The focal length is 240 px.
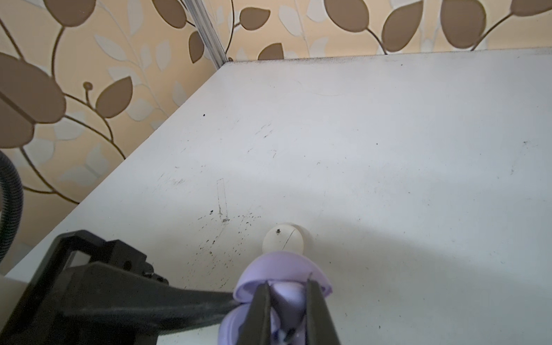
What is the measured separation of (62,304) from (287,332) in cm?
9.6

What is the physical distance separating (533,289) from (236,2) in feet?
2.44

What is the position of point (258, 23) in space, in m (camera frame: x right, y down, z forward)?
(-0.046, -0.382, 0.631)

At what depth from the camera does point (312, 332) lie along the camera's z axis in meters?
0.07

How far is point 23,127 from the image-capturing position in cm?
46.0

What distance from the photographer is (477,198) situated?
0.26 m

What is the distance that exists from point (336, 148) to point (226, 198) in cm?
18.8

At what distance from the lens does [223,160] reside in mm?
436

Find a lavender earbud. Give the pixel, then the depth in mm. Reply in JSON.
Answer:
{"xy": [288, 302], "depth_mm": 96}

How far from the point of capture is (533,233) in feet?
0.72

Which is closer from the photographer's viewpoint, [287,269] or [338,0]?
[287,269]

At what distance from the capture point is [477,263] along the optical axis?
22.1 centimetres

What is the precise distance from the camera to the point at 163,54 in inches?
25.36

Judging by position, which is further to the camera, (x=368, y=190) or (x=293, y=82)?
(x=293, y=82)

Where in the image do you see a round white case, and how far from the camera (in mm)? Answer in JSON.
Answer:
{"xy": [283, 242], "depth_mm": 276}

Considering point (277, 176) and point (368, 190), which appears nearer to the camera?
point (368, 190)

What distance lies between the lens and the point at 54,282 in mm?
122

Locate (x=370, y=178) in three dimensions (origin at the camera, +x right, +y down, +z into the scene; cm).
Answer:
(13.0, 0.7, 31.6)

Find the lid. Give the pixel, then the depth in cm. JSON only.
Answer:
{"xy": [282, 267], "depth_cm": 10.5}

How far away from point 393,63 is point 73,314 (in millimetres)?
554
